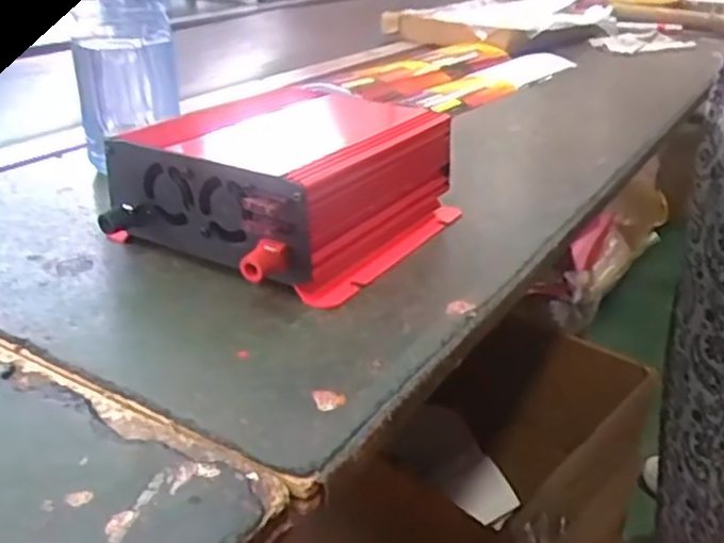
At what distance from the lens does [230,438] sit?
0.958 ft

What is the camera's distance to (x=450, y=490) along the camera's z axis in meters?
1.014

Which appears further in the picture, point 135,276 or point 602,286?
point 602,286

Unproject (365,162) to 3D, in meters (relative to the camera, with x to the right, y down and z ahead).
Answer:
(0.002, -0.059, 0.407)

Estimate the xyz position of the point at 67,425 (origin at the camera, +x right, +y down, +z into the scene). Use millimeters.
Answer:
(-115, 60, 293)

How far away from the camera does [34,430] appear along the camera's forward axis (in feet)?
0.946

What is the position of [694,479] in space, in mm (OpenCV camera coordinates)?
(403, 252, 905)

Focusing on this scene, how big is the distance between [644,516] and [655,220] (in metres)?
0.546

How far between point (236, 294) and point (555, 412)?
61.7 centimetres

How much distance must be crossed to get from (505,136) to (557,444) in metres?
0.432

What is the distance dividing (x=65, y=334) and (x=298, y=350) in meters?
0.110

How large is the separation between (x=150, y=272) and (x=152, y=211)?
0.035 meters

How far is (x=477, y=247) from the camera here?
0.469 m

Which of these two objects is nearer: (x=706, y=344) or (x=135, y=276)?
(x=135, y=276)

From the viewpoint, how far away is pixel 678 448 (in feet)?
3.008

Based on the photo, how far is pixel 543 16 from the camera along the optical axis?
4.345ft

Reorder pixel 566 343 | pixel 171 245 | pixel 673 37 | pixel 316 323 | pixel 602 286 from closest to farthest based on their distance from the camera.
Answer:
pixel 316 323 < pixel 171 245 < pixel 566 343 < pixel 673 37 < pixel 602 286

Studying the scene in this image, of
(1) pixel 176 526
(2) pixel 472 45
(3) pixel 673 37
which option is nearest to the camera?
(1) pixel 176 526

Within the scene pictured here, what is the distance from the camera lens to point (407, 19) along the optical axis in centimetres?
105.5

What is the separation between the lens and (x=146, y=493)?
0.263 meters

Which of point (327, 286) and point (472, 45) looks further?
point (472, 45)

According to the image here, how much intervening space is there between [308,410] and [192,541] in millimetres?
79

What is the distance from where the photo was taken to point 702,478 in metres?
0.898
